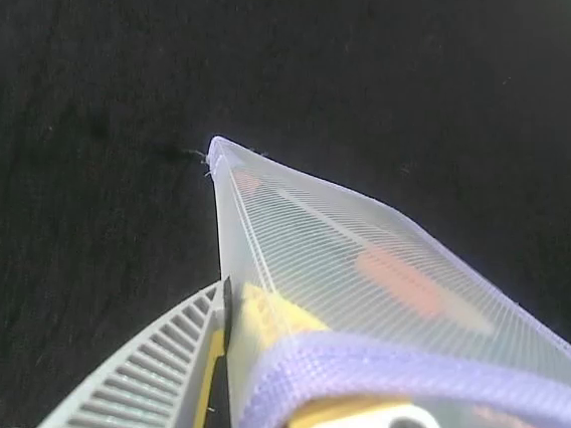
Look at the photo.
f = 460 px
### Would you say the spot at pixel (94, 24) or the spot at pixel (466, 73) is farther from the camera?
The spot at pixel (466, 73), I'd say.

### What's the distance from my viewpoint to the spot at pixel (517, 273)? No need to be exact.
About 32 cm from the camera.

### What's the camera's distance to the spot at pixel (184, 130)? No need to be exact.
I'd say 28 cm.

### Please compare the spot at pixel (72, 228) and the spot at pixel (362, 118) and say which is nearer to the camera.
The spot at pixel (72, 228) is closer.

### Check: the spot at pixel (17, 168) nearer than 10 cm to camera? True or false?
false

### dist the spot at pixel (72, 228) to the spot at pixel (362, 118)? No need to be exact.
Roughly 20 cm.

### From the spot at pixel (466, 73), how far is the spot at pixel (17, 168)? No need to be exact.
approx 31 cm

